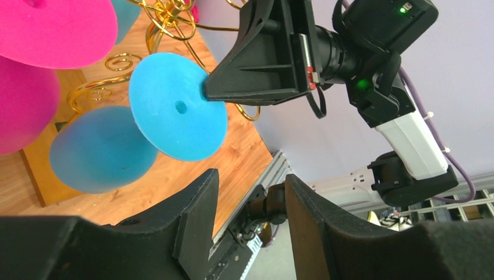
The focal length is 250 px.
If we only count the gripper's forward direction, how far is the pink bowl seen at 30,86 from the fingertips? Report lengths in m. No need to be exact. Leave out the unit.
0.05
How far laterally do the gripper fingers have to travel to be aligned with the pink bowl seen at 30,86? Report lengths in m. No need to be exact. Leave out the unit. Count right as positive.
-0.14
